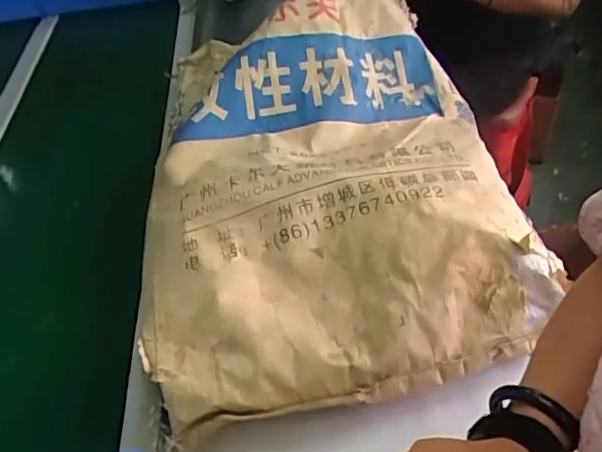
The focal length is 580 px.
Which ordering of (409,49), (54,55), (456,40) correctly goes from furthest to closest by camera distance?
(54,55)
(456,40)
(409,49)

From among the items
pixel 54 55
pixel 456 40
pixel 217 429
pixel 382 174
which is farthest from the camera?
pixel 54 55

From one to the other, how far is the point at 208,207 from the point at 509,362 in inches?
14.39

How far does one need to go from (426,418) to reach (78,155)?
1.208 metres

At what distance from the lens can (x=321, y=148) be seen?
74.4cm

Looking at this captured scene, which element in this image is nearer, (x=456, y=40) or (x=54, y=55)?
(x=456, y=40)

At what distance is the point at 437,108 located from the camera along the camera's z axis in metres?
0.824

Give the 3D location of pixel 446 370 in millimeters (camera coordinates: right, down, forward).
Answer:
(146, 145, 575)

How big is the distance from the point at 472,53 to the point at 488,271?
633 mm

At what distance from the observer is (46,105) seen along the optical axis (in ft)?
4.548

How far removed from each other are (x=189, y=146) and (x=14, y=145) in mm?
978

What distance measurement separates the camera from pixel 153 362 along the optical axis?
0.591 m

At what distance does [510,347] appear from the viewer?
577mm

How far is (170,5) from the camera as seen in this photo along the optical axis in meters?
1.289

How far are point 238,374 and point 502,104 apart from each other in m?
0.999

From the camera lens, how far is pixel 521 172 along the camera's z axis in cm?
159.6

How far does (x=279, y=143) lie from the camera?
0.746 meters

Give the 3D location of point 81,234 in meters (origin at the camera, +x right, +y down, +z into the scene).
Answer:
(-0.634, 0.025, 1.692)

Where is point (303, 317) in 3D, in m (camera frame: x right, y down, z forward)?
(0.003, 0.094, 0.593)

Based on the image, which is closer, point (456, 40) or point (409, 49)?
point (409, 49)

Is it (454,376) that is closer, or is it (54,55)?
(454,376)

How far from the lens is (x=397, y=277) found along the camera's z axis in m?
0.592

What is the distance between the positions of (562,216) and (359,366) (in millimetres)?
1392
